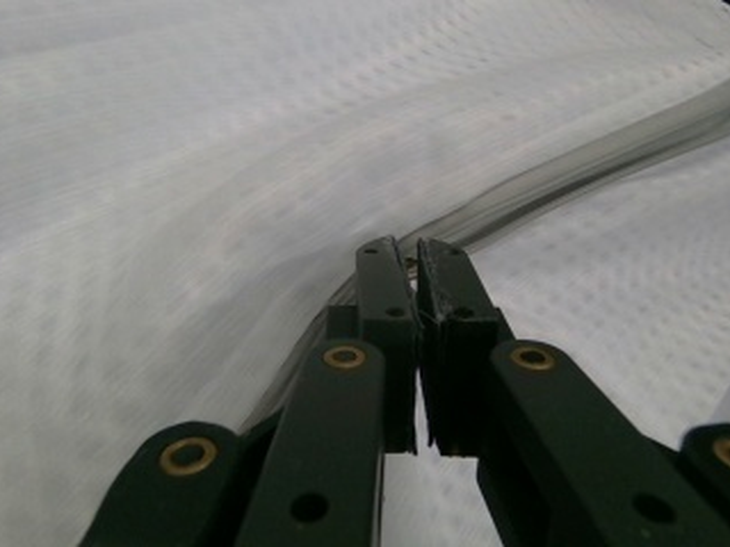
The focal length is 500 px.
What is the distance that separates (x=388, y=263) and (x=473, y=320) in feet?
0.100

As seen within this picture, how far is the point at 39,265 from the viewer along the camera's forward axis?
0.376 ft

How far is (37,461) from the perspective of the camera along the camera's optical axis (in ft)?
0.320

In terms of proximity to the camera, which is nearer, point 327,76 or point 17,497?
point 17,497

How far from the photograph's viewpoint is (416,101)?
182 mm

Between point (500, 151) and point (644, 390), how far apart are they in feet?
0.332

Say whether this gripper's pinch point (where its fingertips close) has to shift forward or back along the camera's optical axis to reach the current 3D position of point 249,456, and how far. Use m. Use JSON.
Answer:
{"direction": "back", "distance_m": 0.048}

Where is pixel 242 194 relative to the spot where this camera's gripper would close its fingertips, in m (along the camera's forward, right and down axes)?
(0.038, -0.045, -0.026)

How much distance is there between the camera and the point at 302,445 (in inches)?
2.24

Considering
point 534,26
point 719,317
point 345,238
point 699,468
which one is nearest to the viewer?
point 699,468

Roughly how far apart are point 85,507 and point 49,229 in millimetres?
67

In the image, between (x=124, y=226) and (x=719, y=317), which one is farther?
(x=719, y=317)

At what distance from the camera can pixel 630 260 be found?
0.198 metres

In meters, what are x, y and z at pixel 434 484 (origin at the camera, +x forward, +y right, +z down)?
(0.127, 0.018, 0.054)

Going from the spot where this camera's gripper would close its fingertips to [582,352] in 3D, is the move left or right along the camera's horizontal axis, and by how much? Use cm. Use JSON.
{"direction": "right", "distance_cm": 6.8}

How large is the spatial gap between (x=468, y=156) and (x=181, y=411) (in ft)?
0.407

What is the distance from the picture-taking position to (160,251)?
0.130 metres

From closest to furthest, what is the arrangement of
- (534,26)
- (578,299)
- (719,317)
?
(578,299), (719,317), (534,26)

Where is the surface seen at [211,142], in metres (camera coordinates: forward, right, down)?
(0.157, -0.049, -0.042)

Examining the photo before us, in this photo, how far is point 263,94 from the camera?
16.4cm

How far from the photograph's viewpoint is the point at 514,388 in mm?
66

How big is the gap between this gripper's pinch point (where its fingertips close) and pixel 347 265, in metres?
0.044

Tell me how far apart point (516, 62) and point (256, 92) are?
126mm

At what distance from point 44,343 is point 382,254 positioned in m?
0.076

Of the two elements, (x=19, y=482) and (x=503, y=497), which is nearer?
(x=503, y=497)

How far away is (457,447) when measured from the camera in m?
0.082

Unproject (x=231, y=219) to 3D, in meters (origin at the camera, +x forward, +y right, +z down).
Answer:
(0.144, -0.039, -0.016)
